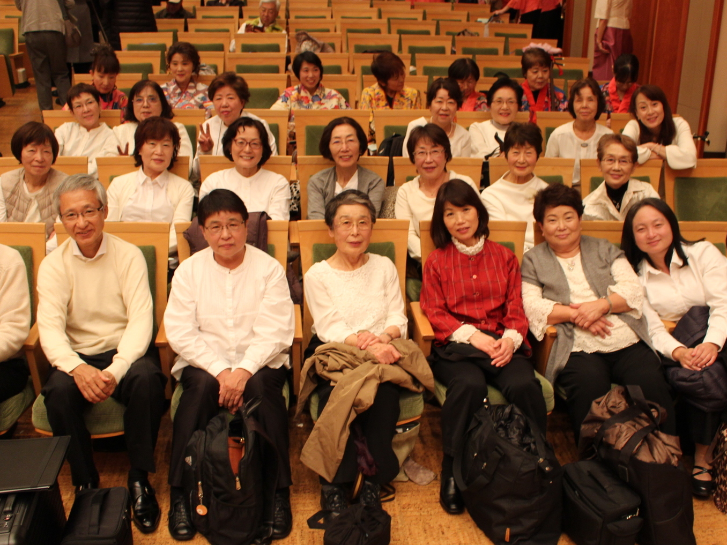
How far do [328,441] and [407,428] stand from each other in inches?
12.7

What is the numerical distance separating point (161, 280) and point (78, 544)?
102 cm

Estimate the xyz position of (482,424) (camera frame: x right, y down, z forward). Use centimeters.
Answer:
(38, 48, 226)

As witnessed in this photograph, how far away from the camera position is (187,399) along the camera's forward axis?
234cm

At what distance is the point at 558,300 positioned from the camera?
2643mm

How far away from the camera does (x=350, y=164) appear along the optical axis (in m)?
3.33

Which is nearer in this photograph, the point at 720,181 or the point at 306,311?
the point at 306,311

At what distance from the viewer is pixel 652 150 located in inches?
141

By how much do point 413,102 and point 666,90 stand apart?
3055 millimetres

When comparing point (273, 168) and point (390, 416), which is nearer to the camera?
point (390, 416)

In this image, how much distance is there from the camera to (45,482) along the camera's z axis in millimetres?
1975

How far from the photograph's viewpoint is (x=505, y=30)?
721cm

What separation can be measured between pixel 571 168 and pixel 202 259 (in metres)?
1.99

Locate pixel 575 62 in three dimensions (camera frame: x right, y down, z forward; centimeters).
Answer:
(190, -188, 640)

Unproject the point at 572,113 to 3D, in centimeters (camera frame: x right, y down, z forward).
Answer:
(122, -92, 414)

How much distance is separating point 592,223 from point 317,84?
2.39 metres

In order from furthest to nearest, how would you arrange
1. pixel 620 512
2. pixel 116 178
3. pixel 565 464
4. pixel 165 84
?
1. pixel 165 84
2. pixel 116 178
3. pixel 565 464
4. pixel 620 512

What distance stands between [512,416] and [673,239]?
0.96 m

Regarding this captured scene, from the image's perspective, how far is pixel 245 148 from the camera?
3.30m

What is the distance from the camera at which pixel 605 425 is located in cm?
226

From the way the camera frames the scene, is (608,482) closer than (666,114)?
Yes

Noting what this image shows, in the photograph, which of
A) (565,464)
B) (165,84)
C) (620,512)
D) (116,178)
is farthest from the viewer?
(165,84)

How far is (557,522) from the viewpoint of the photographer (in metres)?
2.19
